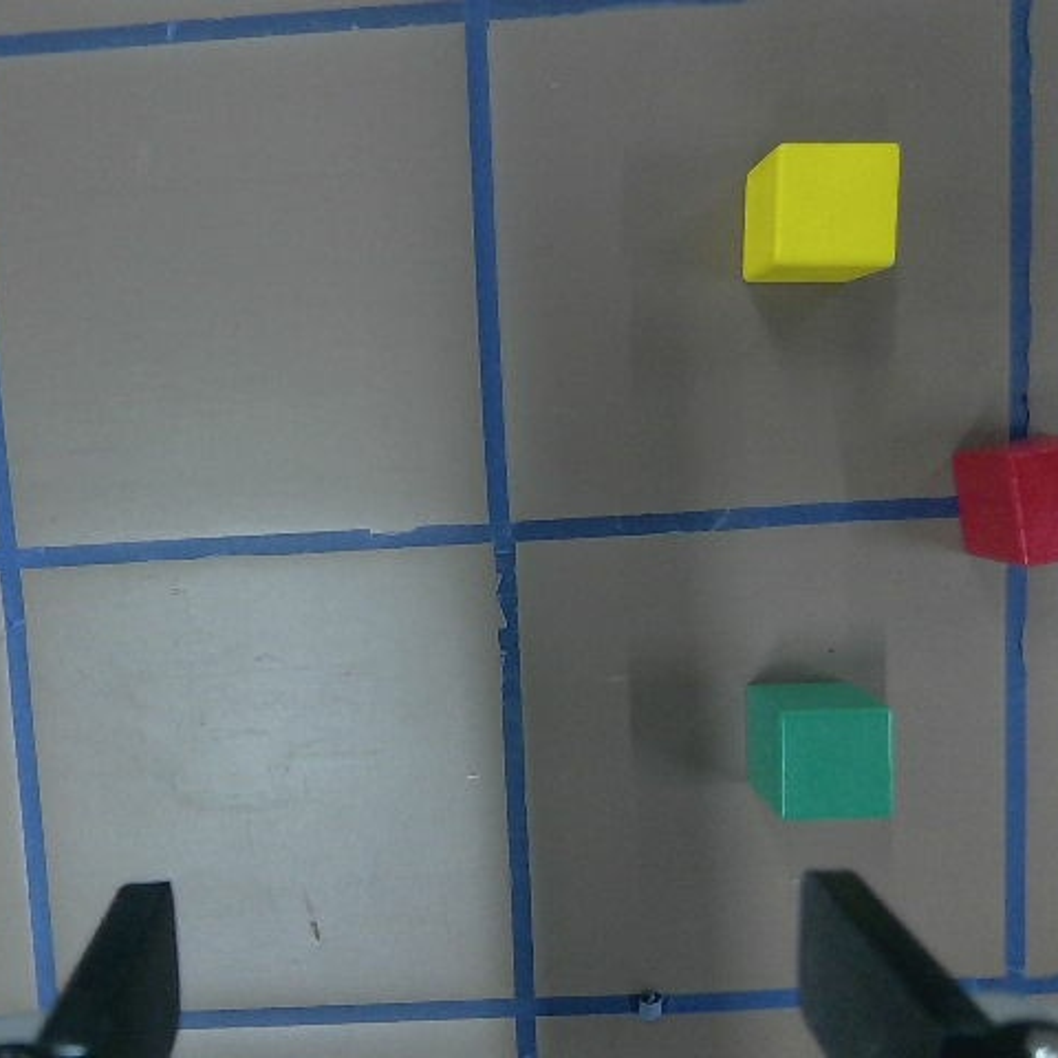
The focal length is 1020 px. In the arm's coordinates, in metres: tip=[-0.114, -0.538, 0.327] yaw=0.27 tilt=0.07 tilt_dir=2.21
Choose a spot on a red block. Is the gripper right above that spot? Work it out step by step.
Red block: at (1028, 494)
Spot straight below the gripper: (450, 618)
Error right in the picture ≈ 0.243 m
Error up in the picture ≈ 0.054 m
Picture right, in the arm's axes = (cos(yaw), sin(yaw)) = (cos(0.27), sin(0.27)) = (0.964, 0.267)
Picture up, in the arm's axes = (-sin(yaw), cos(yaw)) = (-0.267, 0.964)
Move = error right × picture right + error up × picture up = 0.243 × (0.964, 0.267) + 0.054 × (-0.267, 0.964) = (0.220, 0.117) m
Goal = tip + move = (-0.114, -0.538) + (0.220, 0.117) = (0.106, -0.421) m
Distance to move = √(0.220² + 0.117²) = 0.249 m
Lined up (within 0.02 m)? 0.249 ≥ 0.02, so no
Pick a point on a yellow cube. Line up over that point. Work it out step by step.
Yellow cube: at (823, 199)
Spot straight below the gripper: (450, 618)
Error right in the picture ≈ 0.157 m
Error up in the picture ≈ 0.179 m
Picture right, in the arm's axes = (cos(yaw), sin(yaw)) = (cos(0.27), sin(0.27)) = (0.964, 0.267)
Picture up, in the arm's axes = (-sin(yaw), cos(yaw)) = (-0.267, 0.964)
Move = error right × picture right + error up × picture up = 0.157 × (0.964, 0.267) + 0.179 × (-0.267, 0.964) = (0.104, 0.214) m
Goal = tip + move = (-0.114, -0.538) + (0.104, 0.214) = (-0.010, -0.324) m
Distance to move = √(0.104² + 0.214²) = 0.238 m
Lined up before moving (within 0.02 m)? 0.238 ≥ 0.02, so no
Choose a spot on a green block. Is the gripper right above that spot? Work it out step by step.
Green block: at (818, 737)
Spot straight below the gripper: (450, 618)
Error right in the picture ≈ 0.157 m
Error up in the picture ≈ -0.049 m
Picture right, in the arm's axes = (cos(yaw), sin(yaw)) = (cos(0.27), sin(0.27)) = (0.964, 0.267)
Picture up, in the arm's axes = (-sin(yaw), cos(yaw)) = (-0.267, 0.964)
Move = error right × picture right + error up × picture up = 0.157 × (0.964, 0.267) + (-0.049) × (-0.267, 0.964) = (0.164, -0.005) m
Goal = tip + move = (-0.114, -0.538) + (0.164, -0.005) = (0.050, -0.543) m
Distance to move = √(0.164² + (-0.005)²) = 0.164 m
Lined up (within 0.02 m)? 0.164 ≥ 0.02, so no
